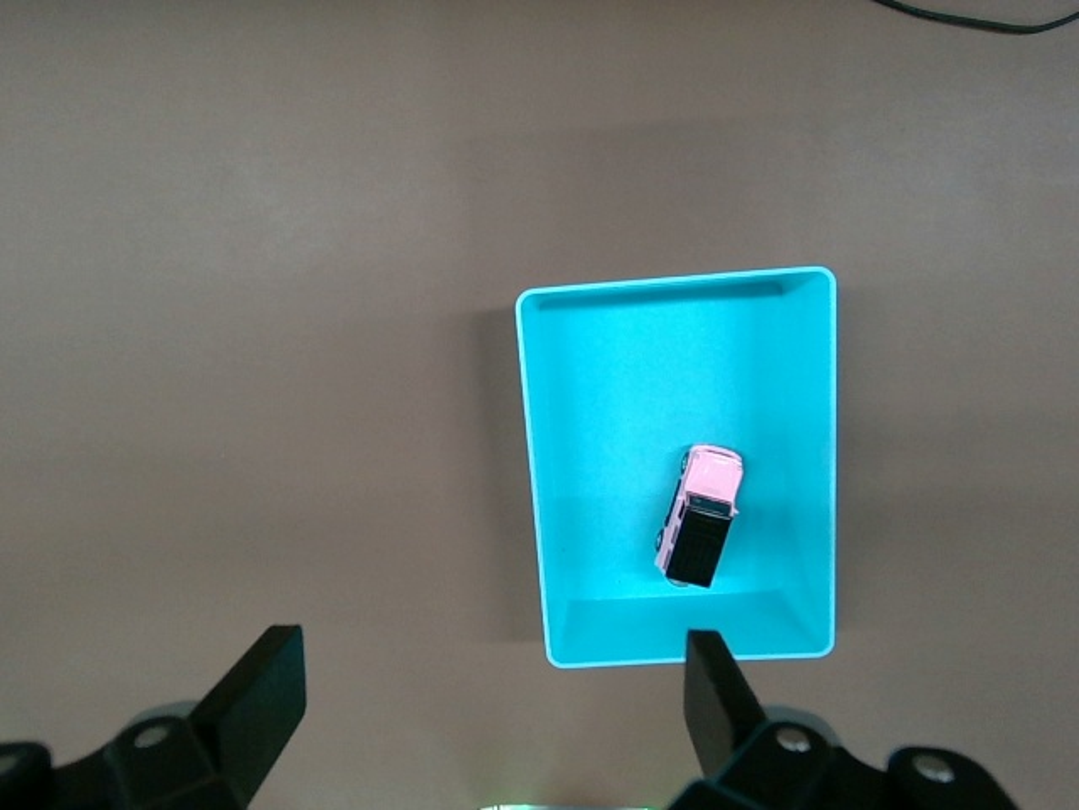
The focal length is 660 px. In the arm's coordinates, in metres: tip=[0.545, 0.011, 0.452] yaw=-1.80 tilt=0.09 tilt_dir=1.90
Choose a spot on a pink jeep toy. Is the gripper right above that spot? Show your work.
Pink jeep toy: pixel (692, 539)
Going straight down, the gripper lands at: (563, 393)
Offset right in the picture ≈ 0.114 m
Offset up in the picture ≈ -0.122 m
Picture right, in the arm's axes = (cos(yaw), sin(yaw)) = (cos(-1.80), sin(-1.80)) = (-0.227, -0.974)
Picture up, in the arm's axes = (-sin(yaw), cos(yaw)) = (0.974, -0.227)
Move = offset right × picture right + offset up × picture up = 0.114 × (-0.227, -0.974) + (-0.122) × (0.974, -0.227) = (-0.145, -0.083) m
Goal = tip + move = (0.545, 0.011) + (-0.145, -0.083) = (0.400, -0.072) m
Length of the move = √((-0.145)² + (-0.083)²) = 0.167 m
Lined up (within 0.02 m)? 0.167 ≥ 0.02, so no
